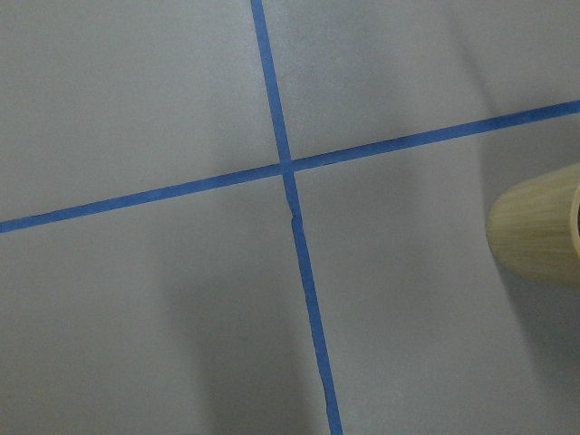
[request] From the camera, how far is the spot at pixel <151, 265>? No need to be exact.
[reply] 37 centimeters
[request] the depth at the spot at pixel <434, 344>? No need to be exact.
[reply] 35 centimeters
[request] How far does the spot at pixel <4, 137> lie from the point of view of this shot? No need to be exact.
[reply] 40 centimeters
[request] Along the viewing direction, how far away is the spot at pixel <437, 321>? No need to be exact.
[reply] 35 centimeters
[request] From the camera, how far is the spot at pixel <435, 418>? No need to be exact.
[reply] 34 centimeters
[request] depth from camera for the spot at pixel <470, 108>
No need to be exact.
[reply] 35 centimeters
[request] How much distance separates the camera from the spot at pixel <560, 370>? No need to be exact.
[reply] 33 centimeters
